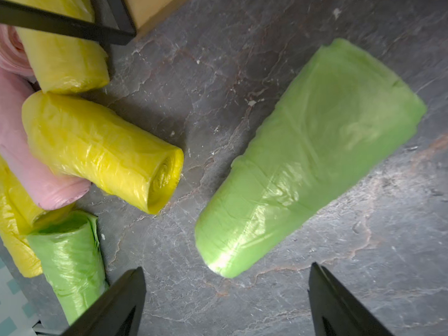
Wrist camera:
If the green roll at <348, 112> and the yellow roll at <81, 138> were packed in a box in reverse order from how the photo shows them, which side would the yellow roll at <81, 138> be on, right or left?
right
If things can only be pushed rightward in the camera's view, which of the green roll at <348, 112> or the yellow roll at <81, 138> should be pushed to widen the gap between them?
the green roll
